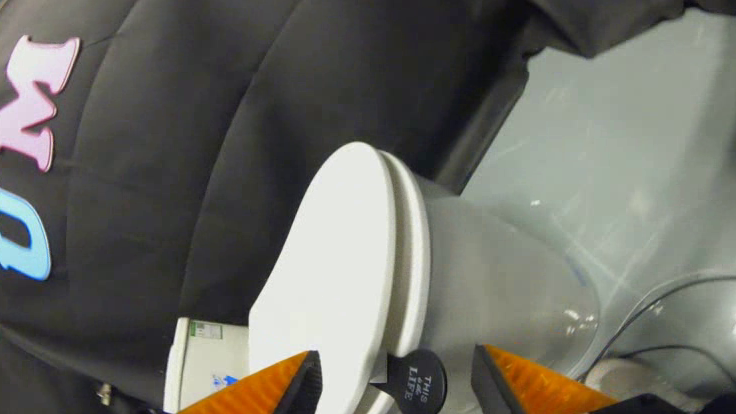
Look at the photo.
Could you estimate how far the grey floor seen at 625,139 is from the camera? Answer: approximately 0.362 metres
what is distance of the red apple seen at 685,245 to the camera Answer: I can't spot any red apple.
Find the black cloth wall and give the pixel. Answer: 226,98
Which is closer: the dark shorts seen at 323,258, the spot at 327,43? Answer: I'd need a view that shows the dark shorts, and this one doesn't.
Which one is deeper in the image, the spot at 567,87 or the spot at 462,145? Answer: the spot at 462,145
